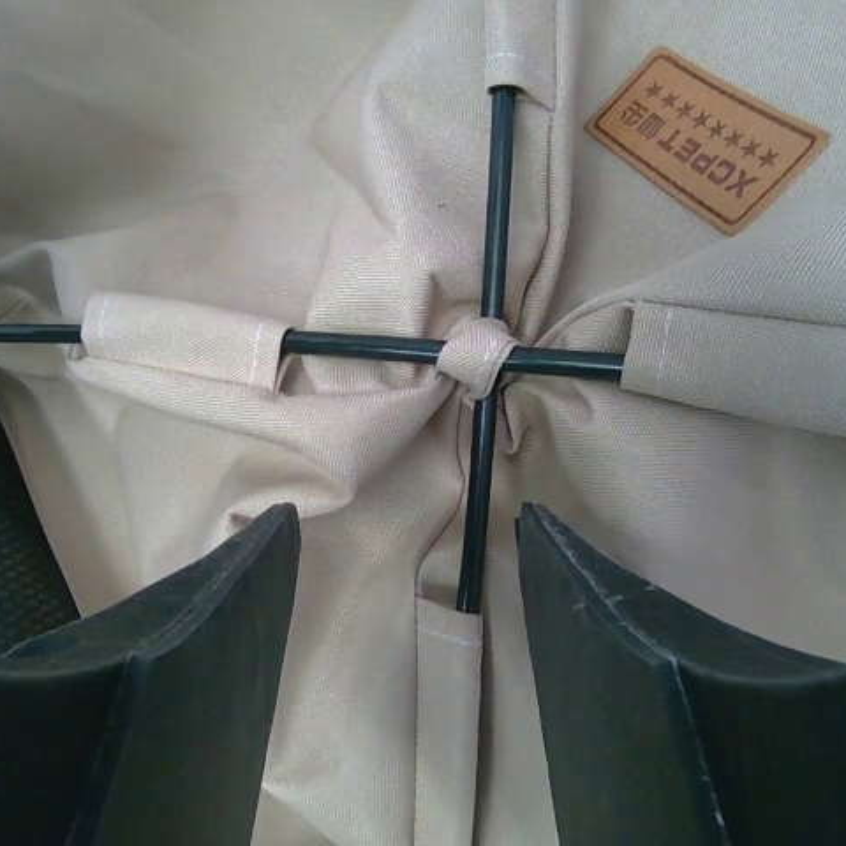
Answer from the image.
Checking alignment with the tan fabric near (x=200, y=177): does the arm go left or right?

Left.

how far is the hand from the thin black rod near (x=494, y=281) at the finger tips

0.063 m.

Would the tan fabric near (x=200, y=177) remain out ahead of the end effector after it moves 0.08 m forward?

Yes.

